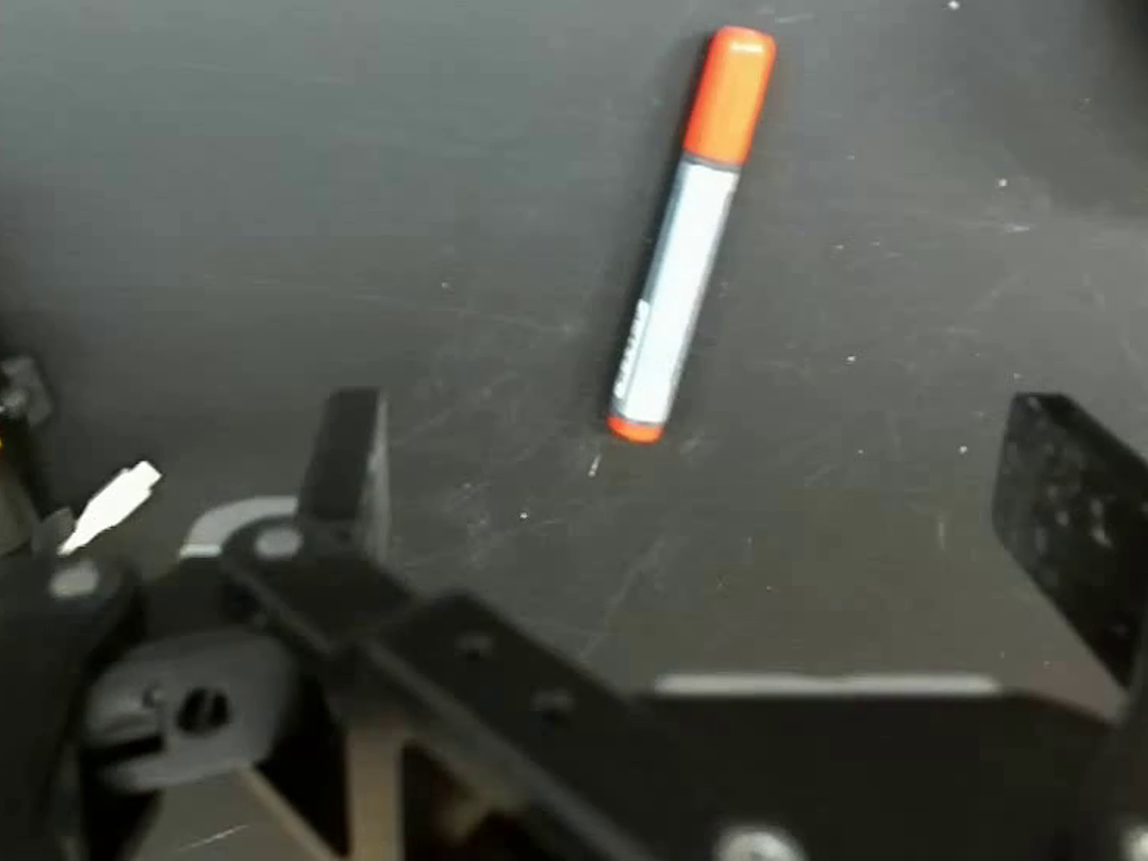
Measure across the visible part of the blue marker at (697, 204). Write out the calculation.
Actual size ≈ 13.2 cm
Opposite edges: (629, 441), (748, 28)
Size in the image = √((748 − 629)² + (441 − 28)²) = 430 px
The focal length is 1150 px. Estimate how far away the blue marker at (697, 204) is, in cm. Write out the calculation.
Depth = focal length × actual size ÷ size in the image = 1150 × 13.2 ÷ 430 = 35.3 cm
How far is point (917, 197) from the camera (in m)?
0.360
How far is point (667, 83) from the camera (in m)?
0.342
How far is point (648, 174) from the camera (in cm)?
35.1
